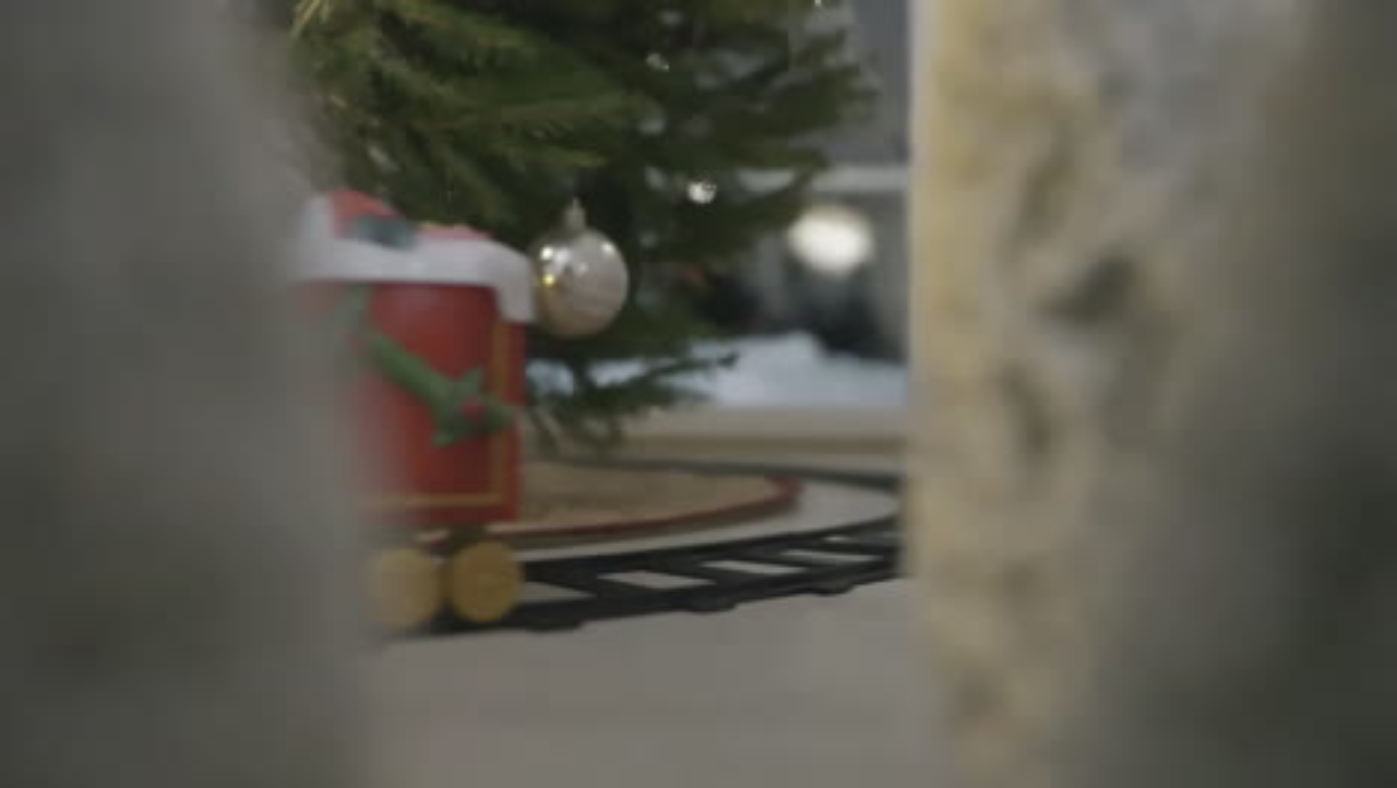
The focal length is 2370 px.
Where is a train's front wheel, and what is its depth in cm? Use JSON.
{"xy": [485, 583], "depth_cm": 92.5}
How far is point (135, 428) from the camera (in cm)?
52.6
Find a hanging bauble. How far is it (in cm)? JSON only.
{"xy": [577, 279], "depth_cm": 119.6}
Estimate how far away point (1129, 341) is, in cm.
58.5
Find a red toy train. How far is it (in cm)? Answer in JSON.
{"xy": [428, 395], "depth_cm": 96.9}
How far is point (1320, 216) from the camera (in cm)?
56.6
